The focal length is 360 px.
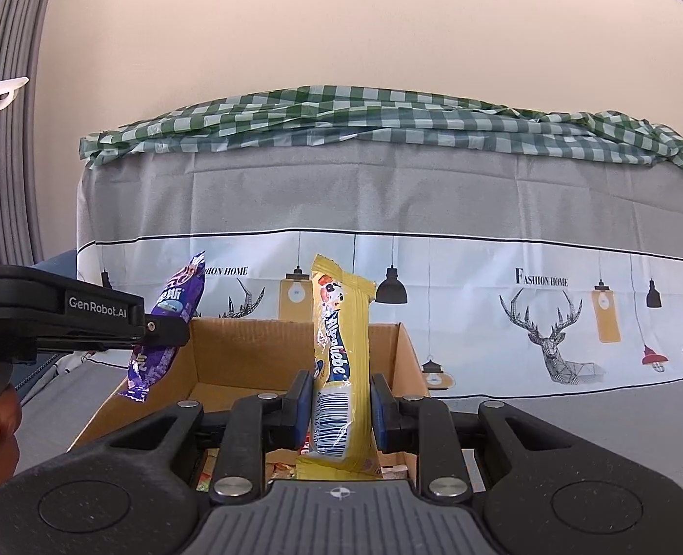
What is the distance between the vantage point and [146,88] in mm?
759

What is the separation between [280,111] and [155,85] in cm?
43.0

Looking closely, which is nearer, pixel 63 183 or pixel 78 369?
pixel 78 369

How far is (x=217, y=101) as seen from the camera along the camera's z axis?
718 mm

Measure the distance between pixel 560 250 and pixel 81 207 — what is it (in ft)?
3.16

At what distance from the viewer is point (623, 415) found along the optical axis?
400 millimetres

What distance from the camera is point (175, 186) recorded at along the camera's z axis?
64.9 cm

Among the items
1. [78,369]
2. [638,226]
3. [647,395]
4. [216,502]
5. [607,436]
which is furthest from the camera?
[638,226]

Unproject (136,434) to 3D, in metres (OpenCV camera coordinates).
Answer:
(-0.051, 0.038, 0.074)

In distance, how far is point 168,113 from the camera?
701 mm

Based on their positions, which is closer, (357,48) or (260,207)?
(260,207)

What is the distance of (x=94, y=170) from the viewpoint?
2.027ft

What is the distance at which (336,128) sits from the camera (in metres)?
0.63

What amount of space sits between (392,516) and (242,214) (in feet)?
2.14

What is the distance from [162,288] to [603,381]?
830 millimetres

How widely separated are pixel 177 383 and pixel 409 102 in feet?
2.24

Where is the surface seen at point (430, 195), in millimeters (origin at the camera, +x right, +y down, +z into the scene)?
(160, -150, 638)

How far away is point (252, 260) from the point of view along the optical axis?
2.094 feet

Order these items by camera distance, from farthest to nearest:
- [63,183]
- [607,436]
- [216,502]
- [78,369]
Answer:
[63,183] → [78,369] → [607,436] → [216,502]

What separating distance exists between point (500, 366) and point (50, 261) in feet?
2.90

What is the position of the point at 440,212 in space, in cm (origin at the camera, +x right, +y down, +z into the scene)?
(17.9, -11.9, 63.7)

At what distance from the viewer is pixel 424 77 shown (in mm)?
742
